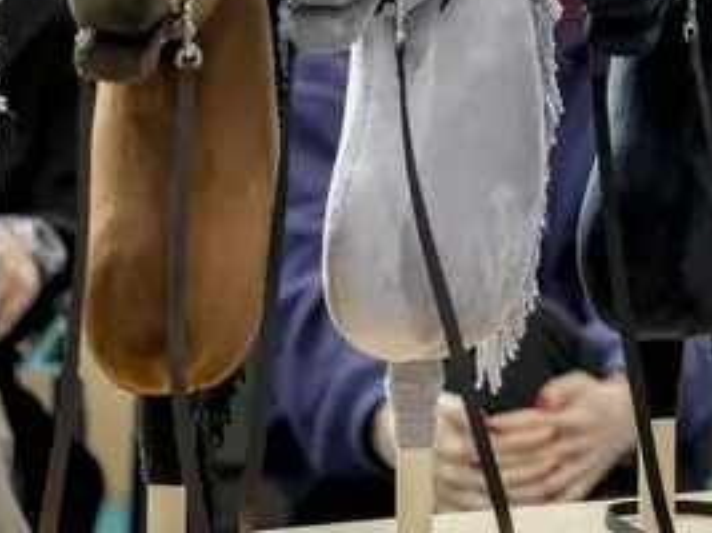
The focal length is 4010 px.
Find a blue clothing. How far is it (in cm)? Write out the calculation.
Location: (350, 374)
Endpoints: (281, 331), (574, 241)
Apparent size = sqrt((574 - 281)^2 + (331 - 241)^2) = 307 px
Real size ≈ 25.6 cm
Distance from the camera = focal length * real size / apparent size = 4010 * 25.6 / 307 = 334.4 cm
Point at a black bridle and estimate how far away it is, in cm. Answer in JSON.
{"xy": [414, 190], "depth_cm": 260.5}
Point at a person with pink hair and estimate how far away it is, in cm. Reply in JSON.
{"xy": [564, 329], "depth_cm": 338.0}
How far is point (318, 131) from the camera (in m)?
3.38
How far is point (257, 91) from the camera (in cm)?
260.3
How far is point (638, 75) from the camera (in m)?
2.72
